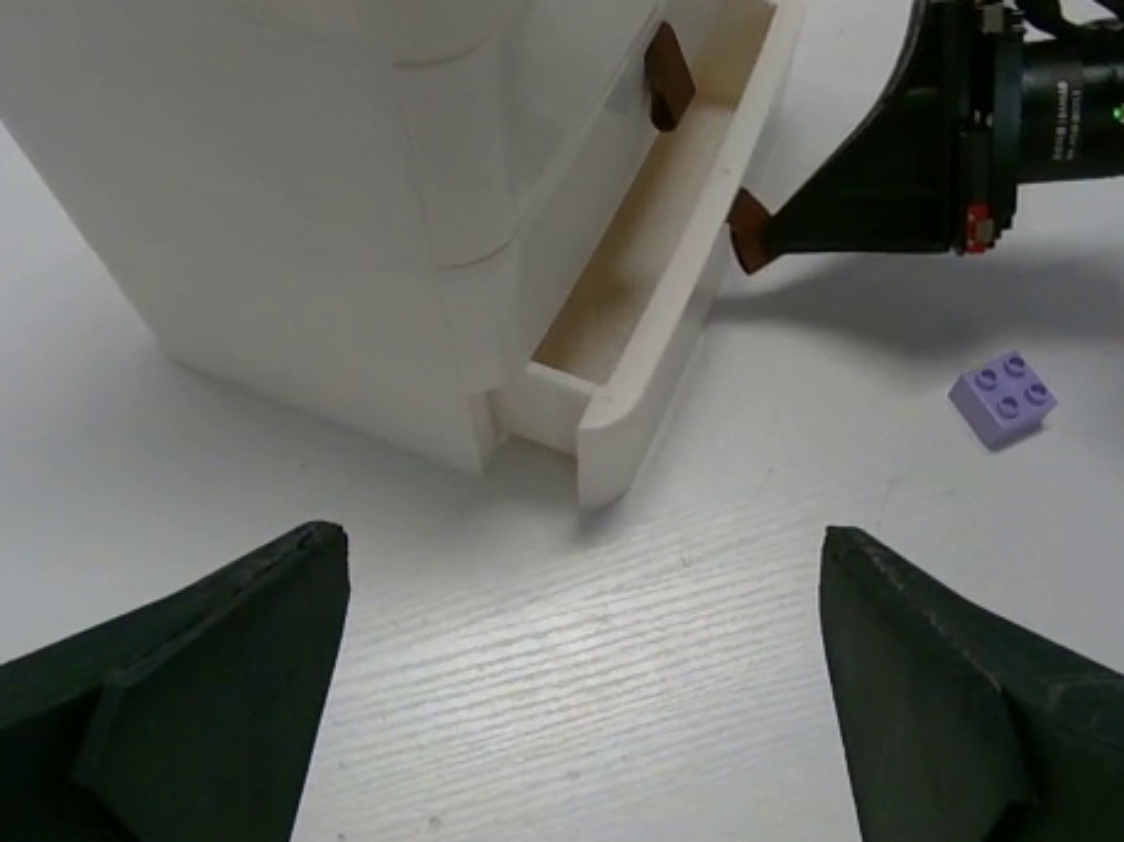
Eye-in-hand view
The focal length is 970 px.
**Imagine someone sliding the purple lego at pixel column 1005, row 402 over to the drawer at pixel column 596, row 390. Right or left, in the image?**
left

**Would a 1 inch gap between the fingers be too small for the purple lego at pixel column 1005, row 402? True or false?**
true

